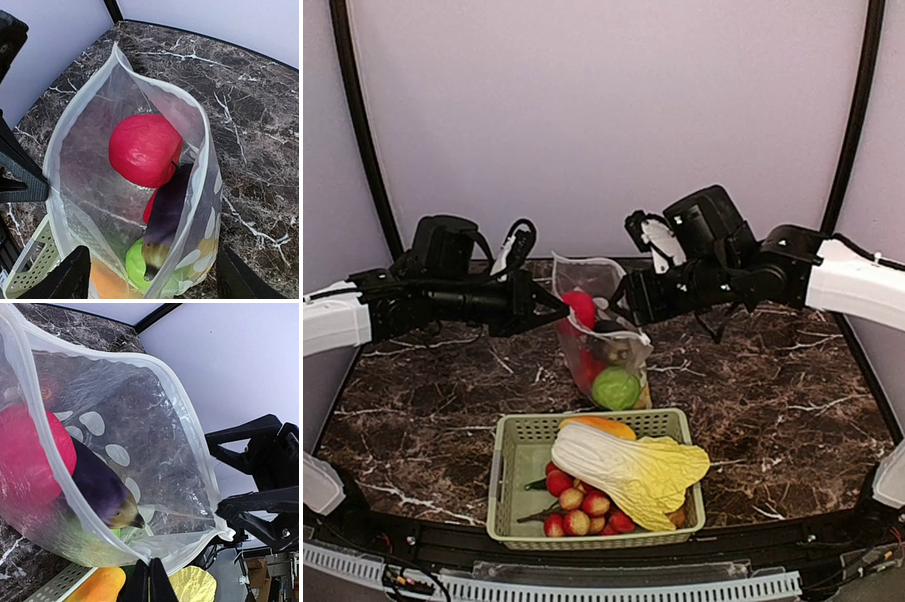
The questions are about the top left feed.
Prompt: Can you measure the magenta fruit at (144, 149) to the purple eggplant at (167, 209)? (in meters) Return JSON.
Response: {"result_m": 0.059}

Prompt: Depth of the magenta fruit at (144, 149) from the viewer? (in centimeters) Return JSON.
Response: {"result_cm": 18.5}

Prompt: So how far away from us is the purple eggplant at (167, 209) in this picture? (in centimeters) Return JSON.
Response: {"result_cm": 19.3}

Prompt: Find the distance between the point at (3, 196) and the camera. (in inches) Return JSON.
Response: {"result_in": 5.0}

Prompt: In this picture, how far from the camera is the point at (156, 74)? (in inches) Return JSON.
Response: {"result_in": 19.5}

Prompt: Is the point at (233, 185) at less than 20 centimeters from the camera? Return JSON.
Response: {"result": false}

